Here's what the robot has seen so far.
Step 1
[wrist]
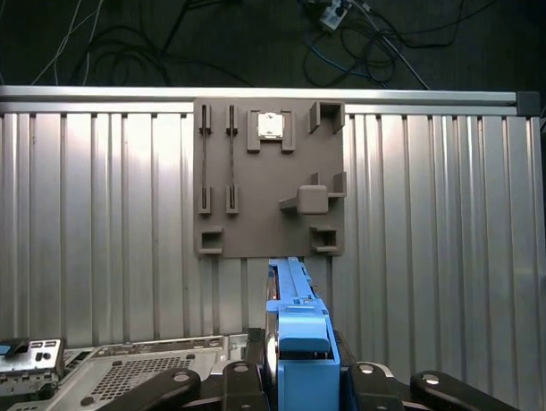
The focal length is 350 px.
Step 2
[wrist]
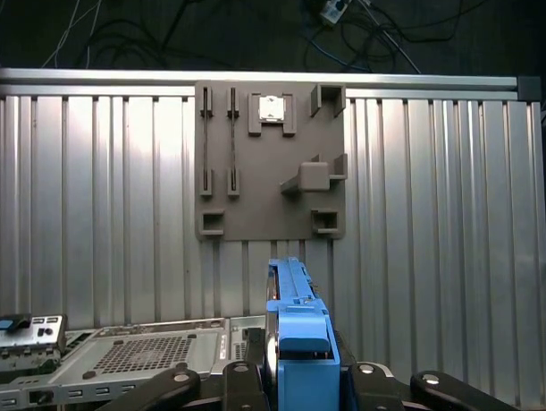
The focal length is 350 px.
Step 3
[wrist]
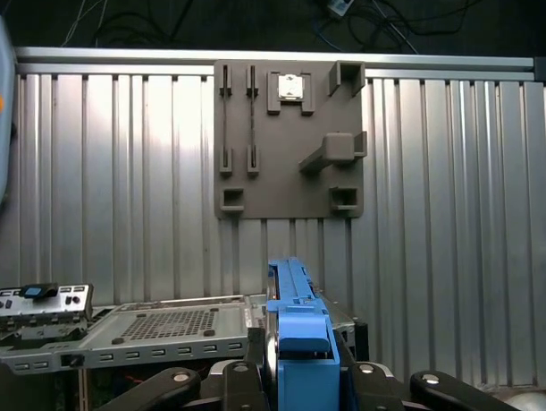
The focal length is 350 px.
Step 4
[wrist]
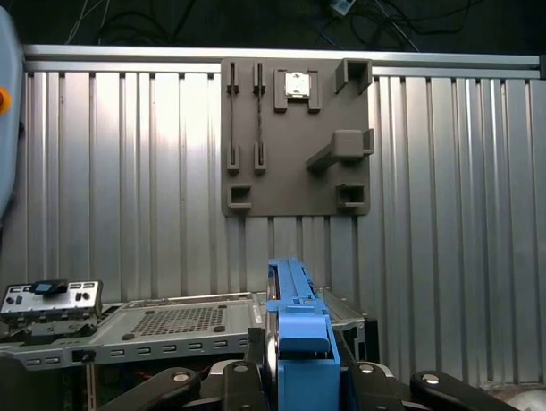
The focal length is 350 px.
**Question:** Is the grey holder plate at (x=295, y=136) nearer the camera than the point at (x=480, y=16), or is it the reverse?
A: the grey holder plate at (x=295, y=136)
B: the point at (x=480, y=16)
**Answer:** A

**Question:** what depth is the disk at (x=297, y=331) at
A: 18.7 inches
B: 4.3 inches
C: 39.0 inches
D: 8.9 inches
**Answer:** B

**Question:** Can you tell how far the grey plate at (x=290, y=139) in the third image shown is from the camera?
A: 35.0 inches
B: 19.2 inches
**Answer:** B

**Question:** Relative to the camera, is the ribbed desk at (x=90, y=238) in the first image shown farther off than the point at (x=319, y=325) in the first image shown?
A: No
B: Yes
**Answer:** B

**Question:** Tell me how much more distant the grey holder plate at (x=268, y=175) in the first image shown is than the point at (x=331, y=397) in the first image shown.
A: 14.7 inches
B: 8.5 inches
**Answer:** A

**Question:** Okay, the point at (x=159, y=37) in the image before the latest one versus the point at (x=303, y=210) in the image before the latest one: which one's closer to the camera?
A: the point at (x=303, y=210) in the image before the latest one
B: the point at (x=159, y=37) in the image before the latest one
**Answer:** A

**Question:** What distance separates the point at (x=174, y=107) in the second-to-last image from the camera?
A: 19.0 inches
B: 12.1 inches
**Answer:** A

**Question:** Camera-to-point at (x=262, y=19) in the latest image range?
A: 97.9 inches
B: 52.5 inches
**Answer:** B

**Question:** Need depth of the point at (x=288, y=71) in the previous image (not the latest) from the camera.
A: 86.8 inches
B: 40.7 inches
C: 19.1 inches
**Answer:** C

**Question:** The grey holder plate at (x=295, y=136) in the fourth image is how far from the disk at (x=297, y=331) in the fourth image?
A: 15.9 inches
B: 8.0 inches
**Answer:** A

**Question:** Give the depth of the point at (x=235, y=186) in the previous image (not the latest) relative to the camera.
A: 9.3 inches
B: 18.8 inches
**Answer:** B

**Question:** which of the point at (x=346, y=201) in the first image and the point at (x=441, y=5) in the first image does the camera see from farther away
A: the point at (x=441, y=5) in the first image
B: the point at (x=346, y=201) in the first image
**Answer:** A

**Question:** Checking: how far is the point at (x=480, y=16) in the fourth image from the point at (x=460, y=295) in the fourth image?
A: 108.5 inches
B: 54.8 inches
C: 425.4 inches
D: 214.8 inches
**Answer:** B

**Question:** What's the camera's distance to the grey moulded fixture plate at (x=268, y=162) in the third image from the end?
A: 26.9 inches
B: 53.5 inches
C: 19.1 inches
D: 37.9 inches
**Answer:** C

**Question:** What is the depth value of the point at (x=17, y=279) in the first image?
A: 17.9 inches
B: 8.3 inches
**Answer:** A

